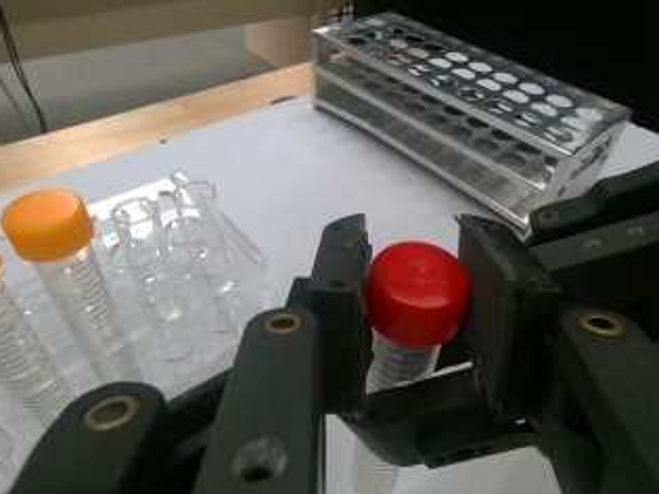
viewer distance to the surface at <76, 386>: 17.1 cm.
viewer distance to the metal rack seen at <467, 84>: 32.7 cm.
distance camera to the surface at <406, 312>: 9.1 cm.
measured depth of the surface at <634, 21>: 84.7 cm.
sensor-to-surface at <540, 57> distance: 104.6 cm.
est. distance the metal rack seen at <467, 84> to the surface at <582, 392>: 30.9 cm.
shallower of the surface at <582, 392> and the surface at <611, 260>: The surface at <582, 392>.
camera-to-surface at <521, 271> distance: 7.7 cm.
